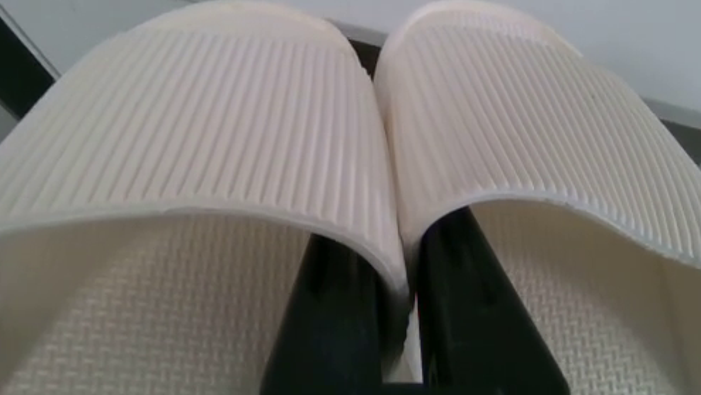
distance camera to the surface at <673, 81>:
288 mm.
lens-to-surface at <562, 13> distance:
324 mm.
depth of the surface at <636, 72>:
294 mm.
the surface at <585, 30> distance from viewpoint:
315 mm.
the surface at <589, 13> camera range:
321 mm.
the surface at <591, 21> observed depth:
318 mm.
the surface at <636, 72> ↔ the surface at <673, 81> distance:
22 mm.
lens-to-surface at <603, 36> distance:
311 mm.
